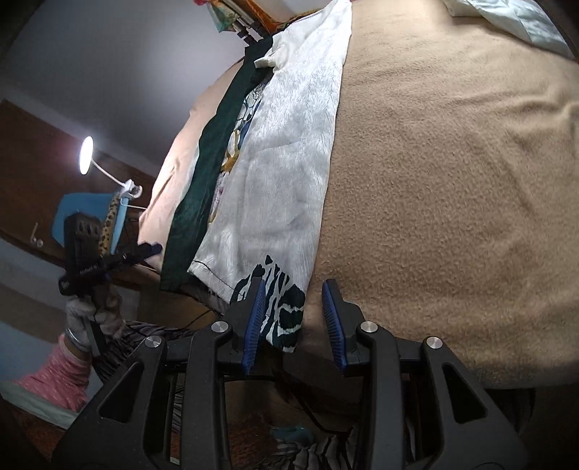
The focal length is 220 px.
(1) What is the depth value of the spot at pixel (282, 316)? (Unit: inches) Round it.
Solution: Roughly 5 inches
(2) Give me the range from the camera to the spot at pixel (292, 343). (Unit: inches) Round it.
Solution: Roughly 5 inches
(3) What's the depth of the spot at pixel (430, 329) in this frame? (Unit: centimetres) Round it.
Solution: Roughly 8 centimetres
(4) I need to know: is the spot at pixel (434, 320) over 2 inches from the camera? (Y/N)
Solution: Y
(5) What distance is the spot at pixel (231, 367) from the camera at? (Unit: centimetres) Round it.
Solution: Roughly 6 centimetres
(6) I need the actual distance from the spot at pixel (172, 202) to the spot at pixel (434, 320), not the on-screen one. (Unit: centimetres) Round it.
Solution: Roughly 40 centimetres
